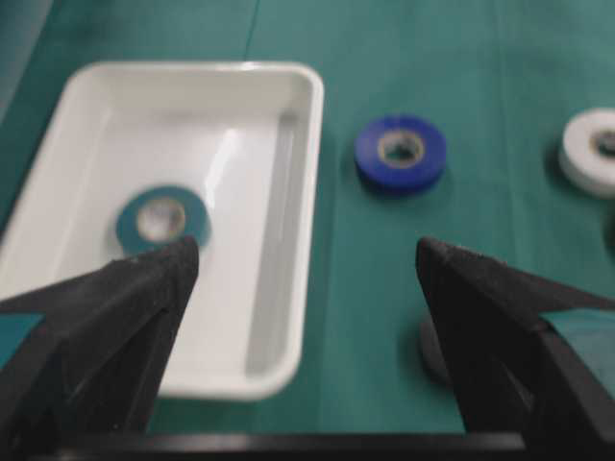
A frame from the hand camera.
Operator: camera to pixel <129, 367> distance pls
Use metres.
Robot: Looks like 0.133 m.
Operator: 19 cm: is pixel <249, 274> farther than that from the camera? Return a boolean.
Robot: True
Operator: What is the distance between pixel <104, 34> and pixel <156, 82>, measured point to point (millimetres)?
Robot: I get 126 mm.
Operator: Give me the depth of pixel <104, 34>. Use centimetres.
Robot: Roughly 62.2 cm from the viewpoint.
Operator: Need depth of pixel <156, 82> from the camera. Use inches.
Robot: About 21.4 in from the camera.
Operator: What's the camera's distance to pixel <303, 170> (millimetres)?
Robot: 467 mm.
